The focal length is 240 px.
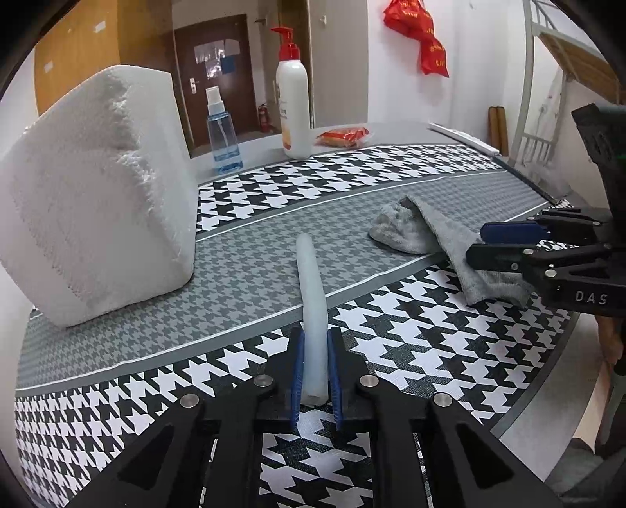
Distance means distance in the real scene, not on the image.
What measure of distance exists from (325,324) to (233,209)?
0.17 m

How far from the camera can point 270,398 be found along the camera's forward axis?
0.238 feet

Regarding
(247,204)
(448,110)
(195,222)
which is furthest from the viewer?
(448,110)

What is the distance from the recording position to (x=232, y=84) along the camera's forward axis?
254.2 centimetres

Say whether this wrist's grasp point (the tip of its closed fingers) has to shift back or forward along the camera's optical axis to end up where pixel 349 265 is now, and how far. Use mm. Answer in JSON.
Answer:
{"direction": "forward", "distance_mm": 41}

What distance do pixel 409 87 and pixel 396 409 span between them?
1.66 meters

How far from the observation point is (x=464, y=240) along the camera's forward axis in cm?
15.7

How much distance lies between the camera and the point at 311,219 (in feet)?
0.70

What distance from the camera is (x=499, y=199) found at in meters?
0.24

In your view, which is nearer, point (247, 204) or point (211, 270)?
point (211, 270)

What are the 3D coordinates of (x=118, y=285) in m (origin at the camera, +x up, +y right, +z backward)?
(-0.010, -0.144, -0.134)

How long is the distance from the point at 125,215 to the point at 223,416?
0.12 m

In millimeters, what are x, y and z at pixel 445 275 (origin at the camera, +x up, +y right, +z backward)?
(-3, 97, -160)

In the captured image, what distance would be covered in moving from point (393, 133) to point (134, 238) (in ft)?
1.60

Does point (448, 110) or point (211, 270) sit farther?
point (448, 110)

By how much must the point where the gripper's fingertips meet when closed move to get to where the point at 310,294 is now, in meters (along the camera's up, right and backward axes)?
(0.022, -0.003, -0.011)

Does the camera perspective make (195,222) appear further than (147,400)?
Yes

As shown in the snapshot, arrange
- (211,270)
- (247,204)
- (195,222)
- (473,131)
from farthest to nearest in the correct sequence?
(473,131), (247,204), (195,222), (211,270)

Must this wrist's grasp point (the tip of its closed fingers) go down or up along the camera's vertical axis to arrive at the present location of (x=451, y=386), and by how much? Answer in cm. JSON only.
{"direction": "down", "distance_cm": 2.9}

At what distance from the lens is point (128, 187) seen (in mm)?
97

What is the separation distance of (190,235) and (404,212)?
17.6 cm

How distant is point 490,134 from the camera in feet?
4.90

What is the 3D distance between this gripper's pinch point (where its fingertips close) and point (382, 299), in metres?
0.05

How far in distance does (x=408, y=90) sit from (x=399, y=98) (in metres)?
0.10

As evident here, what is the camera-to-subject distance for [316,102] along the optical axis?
1635 mm

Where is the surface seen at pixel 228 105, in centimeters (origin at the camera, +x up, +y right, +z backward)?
(245.9, -127.5, -275.8)

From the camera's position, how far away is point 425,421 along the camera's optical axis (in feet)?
0.20
